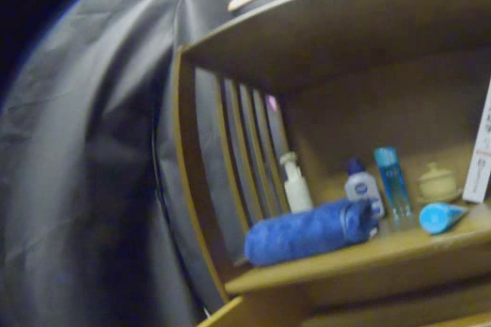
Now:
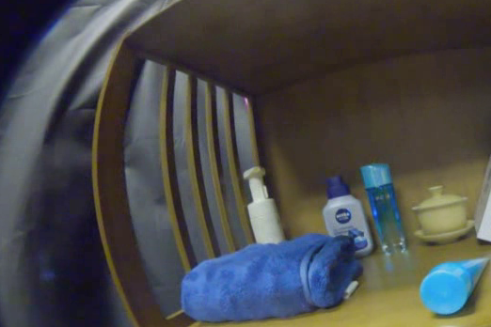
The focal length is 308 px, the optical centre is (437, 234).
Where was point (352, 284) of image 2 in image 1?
[373, 230]
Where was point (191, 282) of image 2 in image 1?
[254, 235]
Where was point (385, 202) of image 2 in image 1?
[393, 177]
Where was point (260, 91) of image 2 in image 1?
[285, 92]
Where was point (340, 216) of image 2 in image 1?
[359, 189]
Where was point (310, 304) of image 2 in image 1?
[347, 241]
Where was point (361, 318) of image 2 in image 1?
[383, 244]
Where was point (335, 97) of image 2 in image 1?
[348, 96]
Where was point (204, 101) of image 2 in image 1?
[246, 102]
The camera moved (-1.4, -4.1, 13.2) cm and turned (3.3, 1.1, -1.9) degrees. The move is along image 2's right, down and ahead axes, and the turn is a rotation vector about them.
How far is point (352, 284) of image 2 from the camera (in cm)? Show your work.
Match in image 1: (373, 230)
Lens distortion: too large to triangulate
Depth by eye ≈ 28.9 cm
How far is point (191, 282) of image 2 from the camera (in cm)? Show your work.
Match in image 1: (254, 235)
Lens distortion: too large to triangulate
Depth by eye ≈ 22.3 cm
